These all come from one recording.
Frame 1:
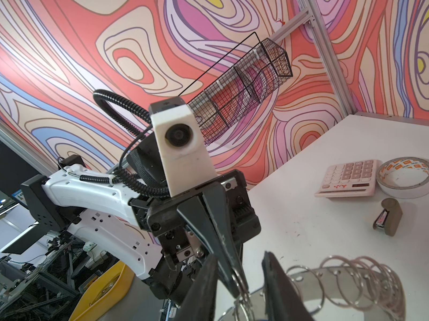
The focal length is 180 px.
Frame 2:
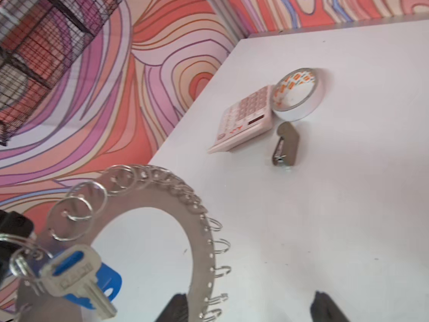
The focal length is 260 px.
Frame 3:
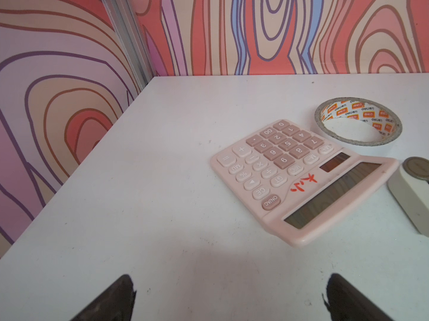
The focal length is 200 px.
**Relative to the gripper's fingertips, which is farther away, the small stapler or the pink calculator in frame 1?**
the pink calculator

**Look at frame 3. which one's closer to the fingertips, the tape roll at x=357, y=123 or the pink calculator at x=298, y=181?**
the pink calculator

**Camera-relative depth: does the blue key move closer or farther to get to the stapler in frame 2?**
farther

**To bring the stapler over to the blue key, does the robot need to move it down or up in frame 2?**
down

